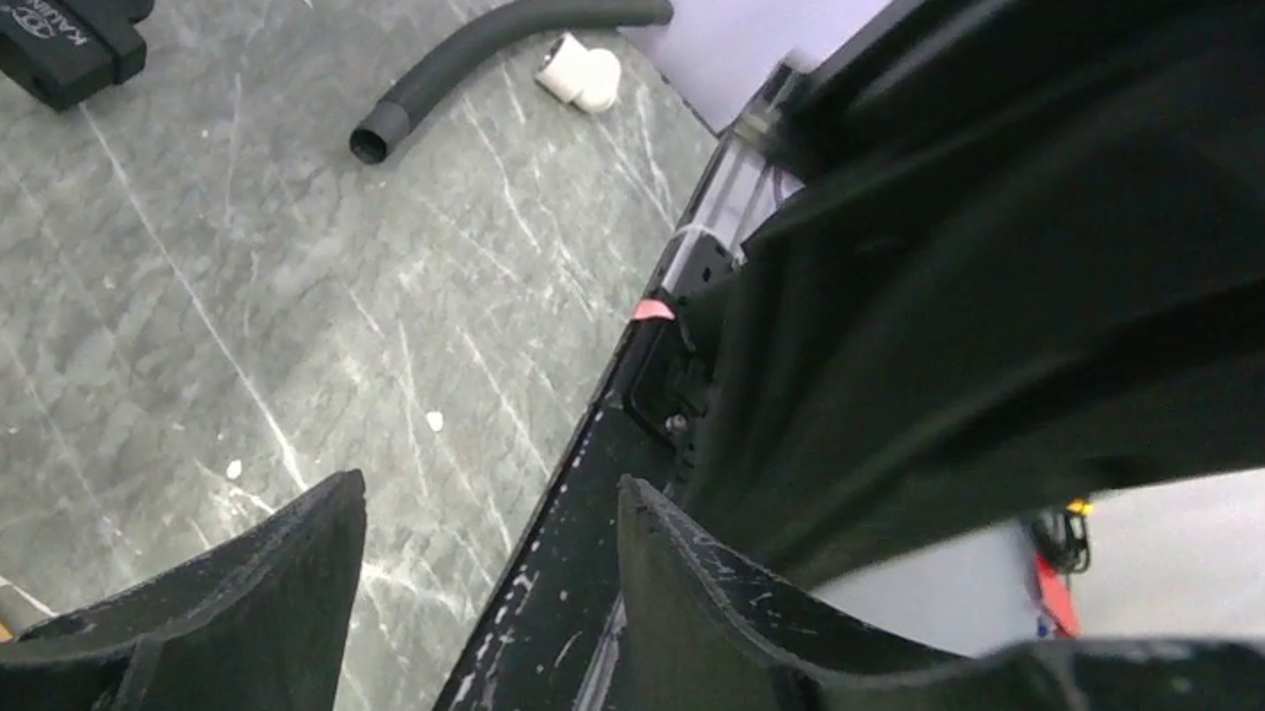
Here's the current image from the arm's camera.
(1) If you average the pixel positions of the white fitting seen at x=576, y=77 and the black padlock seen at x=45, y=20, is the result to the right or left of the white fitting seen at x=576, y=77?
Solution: Left
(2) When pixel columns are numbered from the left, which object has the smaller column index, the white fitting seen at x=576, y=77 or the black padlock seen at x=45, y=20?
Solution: The black padlock
